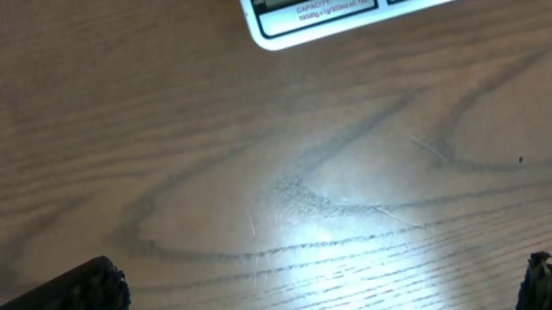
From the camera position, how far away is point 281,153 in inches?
10.62

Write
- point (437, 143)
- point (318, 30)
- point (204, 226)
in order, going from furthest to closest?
1. point (204, 226)
2. point (437, 143)
3. point (318, 30)

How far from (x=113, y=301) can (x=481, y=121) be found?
0.760ft

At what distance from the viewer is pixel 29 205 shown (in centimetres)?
28.9

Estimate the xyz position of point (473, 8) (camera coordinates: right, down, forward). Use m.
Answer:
(0.120, -0.089, 0.243)

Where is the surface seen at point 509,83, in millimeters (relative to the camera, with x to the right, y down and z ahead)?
(146, -45, 249)

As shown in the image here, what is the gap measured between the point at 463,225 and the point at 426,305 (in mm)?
61

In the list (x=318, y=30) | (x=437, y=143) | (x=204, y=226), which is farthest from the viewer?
(x=204, y=226)

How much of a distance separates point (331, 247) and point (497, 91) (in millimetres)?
145

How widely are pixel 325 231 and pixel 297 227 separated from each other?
1.8cm

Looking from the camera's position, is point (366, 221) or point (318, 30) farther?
point (366, 221)

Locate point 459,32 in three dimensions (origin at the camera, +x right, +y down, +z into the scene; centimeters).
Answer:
(11.2, -7.5, 24.6)

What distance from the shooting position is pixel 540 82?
0.25 m

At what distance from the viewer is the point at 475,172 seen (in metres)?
0.26

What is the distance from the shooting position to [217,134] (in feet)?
0.89

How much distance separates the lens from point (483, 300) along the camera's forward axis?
278 millimetres

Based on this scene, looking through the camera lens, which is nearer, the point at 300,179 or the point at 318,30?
the point at 318,30

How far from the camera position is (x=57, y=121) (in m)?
0.28

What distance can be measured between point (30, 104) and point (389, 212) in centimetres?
23.2

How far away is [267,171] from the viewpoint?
0.27 m

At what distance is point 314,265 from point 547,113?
0.588ft

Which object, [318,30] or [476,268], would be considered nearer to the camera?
[318,30]

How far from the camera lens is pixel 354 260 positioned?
0.919 ft
